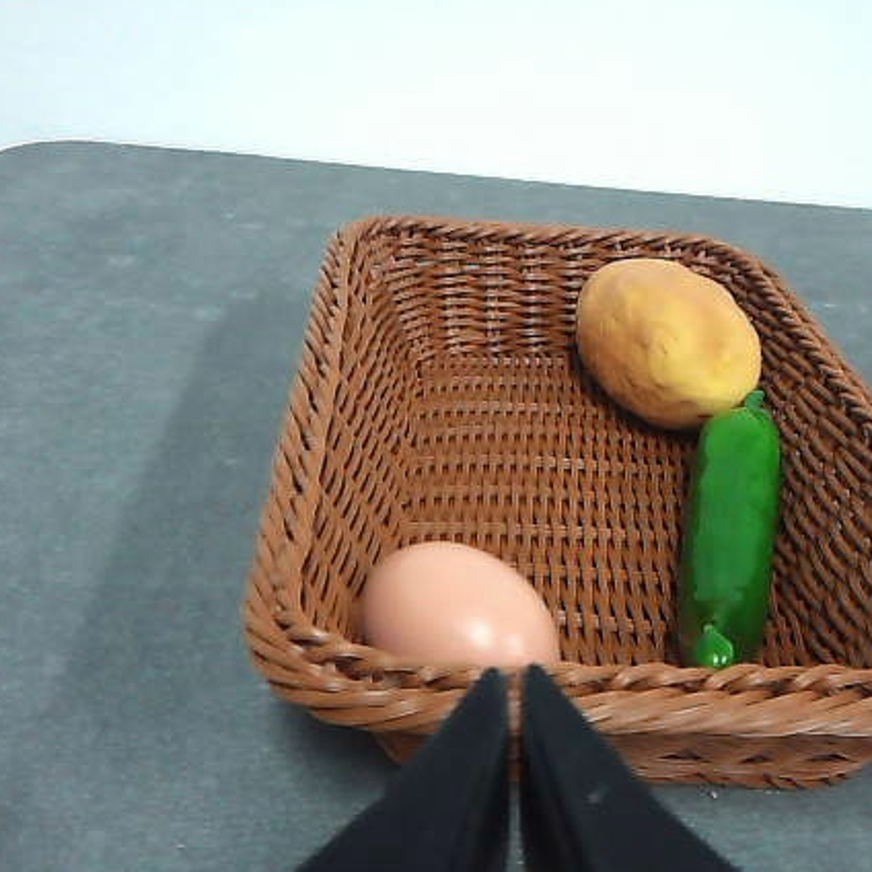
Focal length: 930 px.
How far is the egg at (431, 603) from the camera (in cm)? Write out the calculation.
Physical span ≈ 4.8 cm
Endpoints: (362, 603), (543, 603)
Span in pixels = 543 - 362 = 181 px
Depth = focal length × physical span / span in pixels = 930 × 4.8 / 181 = 24.7 cm
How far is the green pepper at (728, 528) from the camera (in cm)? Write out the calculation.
Physical span ≈ 2.7 cm
Endpoints: (688, 524), (774, 533)
Span in pixels = √((774 - 688)² + (533 - 524)²) = 86 px
Depth = focal length × physical span / span in pixels = 930 × 2.7 / 86 = 29.2 cm
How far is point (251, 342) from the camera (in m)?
0.447
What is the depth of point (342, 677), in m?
0.199
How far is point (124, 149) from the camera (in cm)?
67.5
